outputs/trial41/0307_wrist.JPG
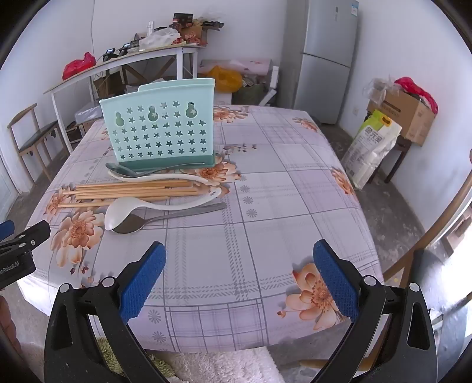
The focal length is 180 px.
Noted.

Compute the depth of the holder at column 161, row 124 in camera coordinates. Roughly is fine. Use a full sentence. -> The distance between the lens and the holder at column 161, row 124 is 24 centimetres.
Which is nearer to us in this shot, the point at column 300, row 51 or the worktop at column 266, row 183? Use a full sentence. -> Comparing the point at column 300, row 51 with the worktop at column 266, row 183, the nearer to the camera is the worktop at column 266, row 183.
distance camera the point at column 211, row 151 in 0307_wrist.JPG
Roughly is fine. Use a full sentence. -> From where the picture was taken, the point at column 211, row 151 in 0307_wrist.JPG is about 29 centimetres away.
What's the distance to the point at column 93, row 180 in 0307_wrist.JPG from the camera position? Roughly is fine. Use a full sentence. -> Relative to the camera, the point at column 93, row 180 in 0307_wrist.JPG sits at a depth of 26 centimetres.
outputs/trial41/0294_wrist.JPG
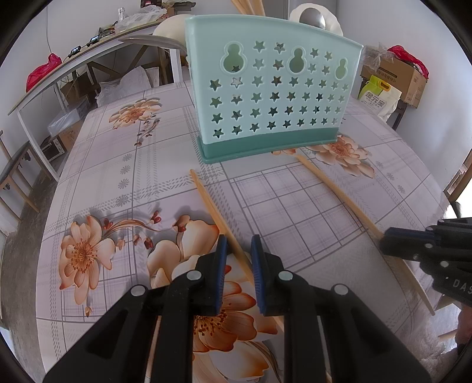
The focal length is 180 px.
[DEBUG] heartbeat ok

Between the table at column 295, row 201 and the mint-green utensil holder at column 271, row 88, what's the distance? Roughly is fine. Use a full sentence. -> Going straight from the table at column 295, row 201 to the mint-green utensil holder at column 271, row 88 covers 10 centimetres.
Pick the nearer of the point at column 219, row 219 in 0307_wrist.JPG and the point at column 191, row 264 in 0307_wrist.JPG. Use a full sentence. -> The nearer to the camera, of the point at column 219, row 219 in 0307_wrist.JPG and the point at column 191, row 264 in 0307_wrist.JPG, is the point at column 191, row 264 in 0307_wrist.JPG.
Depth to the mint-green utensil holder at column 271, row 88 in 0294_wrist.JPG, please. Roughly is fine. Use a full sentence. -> From where the picture was taken, the mint-green utensil holder at column 271, row 88 in 0294_wrist.JPG is about 14 centimetres away.
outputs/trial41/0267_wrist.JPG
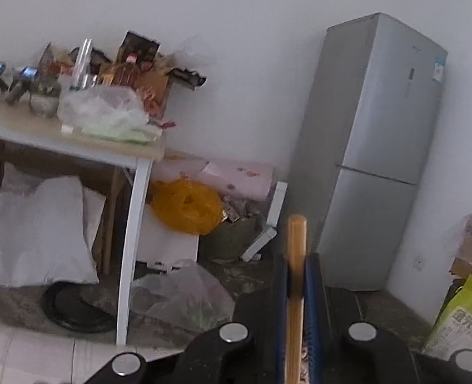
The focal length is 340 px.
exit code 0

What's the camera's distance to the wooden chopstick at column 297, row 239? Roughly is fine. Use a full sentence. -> Looking through the camera, the wooden chopstick at column 297, row 239 is about 13 centimetres away.
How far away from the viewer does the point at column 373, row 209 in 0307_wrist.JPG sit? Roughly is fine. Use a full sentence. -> The point at column 373, row 209 in 0307_wrist.JPG sits 90 centimetres from the camera.
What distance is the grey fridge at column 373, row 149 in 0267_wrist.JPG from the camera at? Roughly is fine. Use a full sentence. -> The estimated depth of the grey fridge at column 373, row 149 in 0267_wrist.JPG from the camera is 170 centimetres.
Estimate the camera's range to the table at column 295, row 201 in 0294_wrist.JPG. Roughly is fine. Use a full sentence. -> The z-distance from the camera to the table at column 295, row 201 in 0294_wrist.JPG is 15 centimetres.
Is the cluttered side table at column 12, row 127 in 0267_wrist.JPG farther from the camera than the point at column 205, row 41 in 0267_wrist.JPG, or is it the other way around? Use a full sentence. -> When the cluttered side table at column 12, row 127 in 0267_wrist.JPG and the point at column 205, row 41 in 0267_wrist.JPG are compared by camera distance, the farther is the point at column 205, row 41 in 0267_wrist.JPG.
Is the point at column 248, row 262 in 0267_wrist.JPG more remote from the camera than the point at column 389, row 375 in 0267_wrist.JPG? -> Yes.
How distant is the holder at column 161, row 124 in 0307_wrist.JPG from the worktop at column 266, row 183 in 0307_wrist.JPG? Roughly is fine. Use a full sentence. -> The distance from the worktop at column 266, row 183 in 0307_wrist.JPG to the holder at column 161, row 124 in 0307_wrist.JPG is 19 centimetres.
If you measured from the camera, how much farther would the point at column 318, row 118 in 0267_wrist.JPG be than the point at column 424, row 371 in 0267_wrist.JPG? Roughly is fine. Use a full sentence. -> The point at column 318, row 118 in 0267_wrist.JPG sits deeper in the scene than the point at column 424, row 371 in 0267_wrist.JPG, by 191 centimetres.
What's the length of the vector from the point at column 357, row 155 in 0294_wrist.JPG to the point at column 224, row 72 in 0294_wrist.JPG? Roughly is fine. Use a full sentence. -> The straight-line distance between the point at column 357, row 155 in 0294_wrist.JPG and the point at column 224, row 72 in 0294_wrist.JPG is 20 centimetres.
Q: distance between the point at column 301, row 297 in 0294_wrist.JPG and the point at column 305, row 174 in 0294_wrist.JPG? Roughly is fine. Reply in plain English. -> Straight-line distance, the point at column 301, row 297 in 0294_wrist.JPG to the point at column 305, row 174 in 0294_wrist.JPG: 14 centimetres.
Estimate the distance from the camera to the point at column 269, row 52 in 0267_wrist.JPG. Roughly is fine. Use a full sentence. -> The camera sees the point at column 269, row 52 in 0267_wrist.JPG at a depth of 201 centimetres.
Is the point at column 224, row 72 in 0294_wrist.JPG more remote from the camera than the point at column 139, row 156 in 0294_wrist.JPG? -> No.
